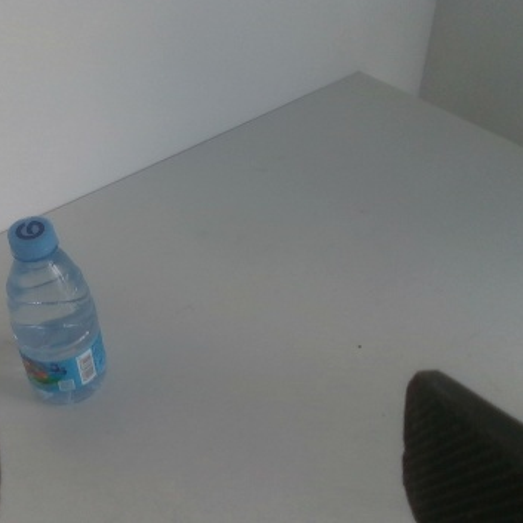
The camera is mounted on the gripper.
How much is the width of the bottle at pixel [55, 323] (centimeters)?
6.2 cm
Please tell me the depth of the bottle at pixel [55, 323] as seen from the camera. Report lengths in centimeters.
48.8 cm
